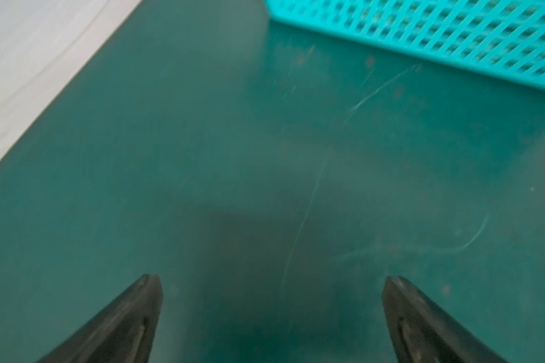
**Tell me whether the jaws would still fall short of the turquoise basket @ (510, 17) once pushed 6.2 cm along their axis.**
yes

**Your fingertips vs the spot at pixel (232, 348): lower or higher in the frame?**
Higher.

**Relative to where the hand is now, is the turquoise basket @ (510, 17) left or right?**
Right.

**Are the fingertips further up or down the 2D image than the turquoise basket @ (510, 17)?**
Down.

